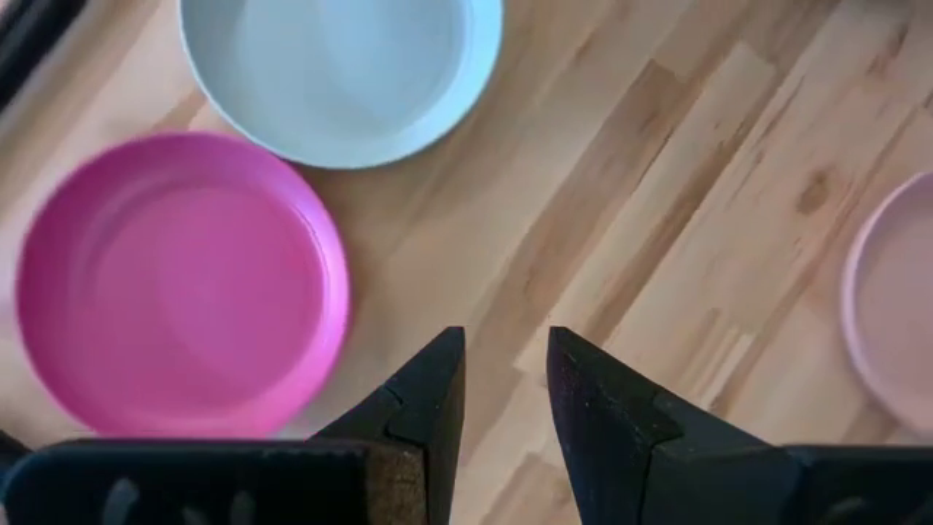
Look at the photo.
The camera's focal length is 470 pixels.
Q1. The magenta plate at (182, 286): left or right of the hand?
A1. left

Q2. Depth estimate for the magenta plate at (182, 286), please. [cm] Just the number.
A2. 30.4

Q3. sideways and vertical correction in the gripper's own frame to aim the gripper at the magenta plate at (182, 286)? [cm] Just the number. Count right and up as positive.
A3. (-19.6, -6.1)

